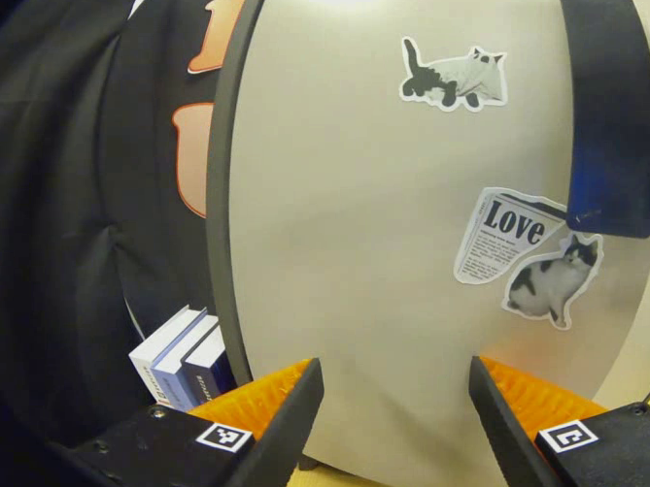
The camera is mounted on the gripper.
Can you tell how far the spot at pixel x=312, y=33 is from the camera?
Depth: 16 centimetres.
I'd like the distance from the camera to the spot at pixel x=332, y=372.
It's about 22 centimetres away.
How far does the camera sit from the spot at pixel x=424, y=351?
It's 18 centimetres away.
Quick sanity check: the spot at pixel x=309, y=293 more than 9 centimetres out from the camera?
Yes
